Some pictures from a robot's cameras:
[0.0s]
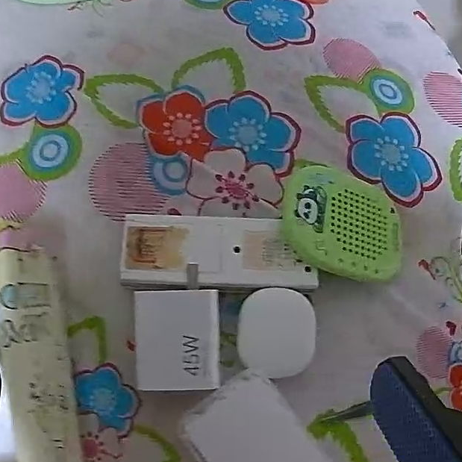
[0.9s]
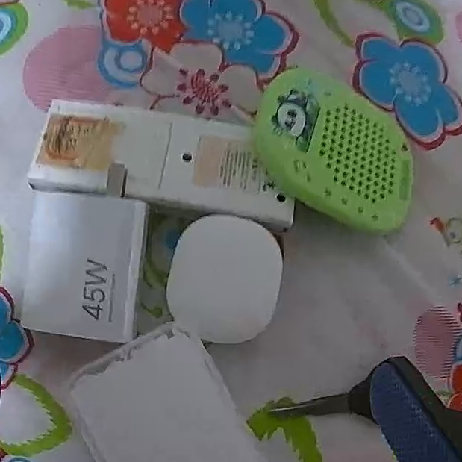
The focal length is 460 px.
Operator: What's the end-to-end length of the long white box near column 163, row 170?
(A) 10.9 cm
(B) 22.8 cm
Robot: (A) 10.9 cm
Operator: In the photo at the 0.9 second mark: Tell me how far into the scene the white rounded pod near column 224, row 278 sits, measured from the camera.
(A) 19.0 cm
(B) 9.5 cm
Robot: (A) 19.0 cm
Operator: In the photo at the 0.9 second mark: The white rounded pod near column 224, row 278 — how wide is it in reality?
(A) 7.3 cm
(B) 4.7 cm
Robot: (B) 4.7 cm
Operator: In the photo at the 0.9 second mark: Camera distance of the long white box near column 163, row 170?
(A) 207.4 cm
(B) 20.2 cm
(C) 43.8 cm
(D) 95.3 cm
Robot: (B) 20.2 cm
